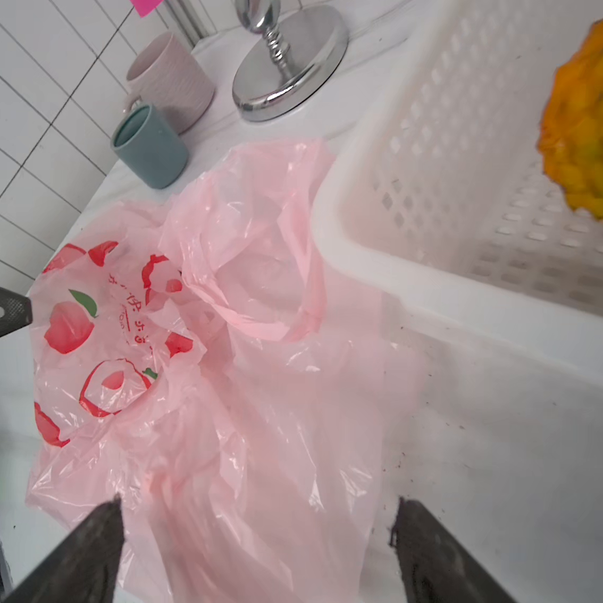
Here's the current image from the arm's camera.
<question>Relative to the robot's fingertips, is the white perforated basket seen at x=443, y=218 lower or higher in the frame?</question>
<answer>Higher</answer>
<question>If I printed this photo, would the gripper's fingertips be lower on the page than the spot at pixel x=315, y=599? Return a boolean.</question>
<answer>False</answer>
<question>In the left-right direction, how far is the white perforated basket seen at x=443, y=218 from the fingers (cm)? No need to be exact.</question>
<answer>11 centimetres to the right</answer>
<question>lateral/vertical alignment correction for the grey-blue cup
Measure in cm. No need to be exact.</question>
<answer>14 centimetres to the left; 7 centimetres up</answer>
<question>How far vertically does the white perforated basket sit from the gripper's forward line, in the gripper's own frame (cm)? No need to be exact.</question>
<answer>4 centimetres up</answer>
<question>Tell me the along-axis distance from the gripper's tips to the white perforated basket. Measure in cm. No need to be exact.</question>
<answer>15 centimetres</answer>
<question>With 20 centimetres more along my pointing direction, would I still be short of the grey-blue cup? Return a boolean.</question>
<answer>True</answer>
